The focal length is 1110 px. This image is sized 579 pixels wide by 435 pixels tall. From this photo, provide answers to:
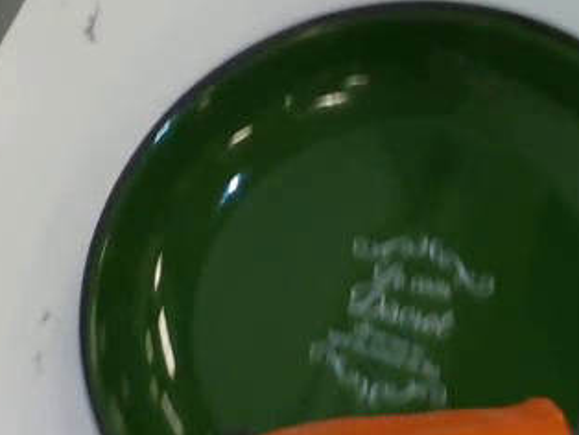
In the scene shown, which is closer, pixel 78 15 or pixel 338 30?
pixel 338 30

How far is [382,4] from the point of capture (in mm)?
428

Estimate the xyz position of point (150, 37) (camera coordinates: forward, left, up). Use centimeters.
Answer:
(48.6, 6.0, 7.8)

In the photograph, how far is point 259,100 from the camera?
0.441m

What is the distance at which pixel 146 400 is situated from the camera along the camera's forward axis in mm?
419

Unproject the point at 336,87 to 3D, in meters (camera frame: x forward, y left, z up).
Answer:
(0.441, -0.018, 0.050)

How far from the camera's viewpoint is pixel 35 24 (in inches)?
19.91

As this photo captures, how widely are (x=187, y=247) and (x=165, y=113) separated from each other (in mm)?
65

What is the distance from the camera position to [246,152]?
0.446 m

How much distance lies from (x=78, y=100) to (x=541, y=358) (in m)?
0.225

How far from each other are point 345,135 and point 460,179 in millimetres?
48

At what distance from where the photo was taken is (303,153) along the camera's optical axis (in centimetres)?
44.3

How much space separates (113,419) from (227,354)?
52 millimetres

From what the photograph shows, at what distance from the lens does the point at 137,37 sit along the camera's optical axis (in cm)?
48.8

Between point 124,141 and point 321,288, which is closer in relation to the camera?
point 321,288

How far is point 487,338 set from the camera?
40.4 cm

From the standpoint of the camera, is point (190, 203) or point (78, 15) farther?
point (78, 15)

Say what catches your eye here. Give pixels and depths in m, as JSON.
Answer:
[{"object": "green plate", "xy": [417, 238], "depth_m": 0.422}]
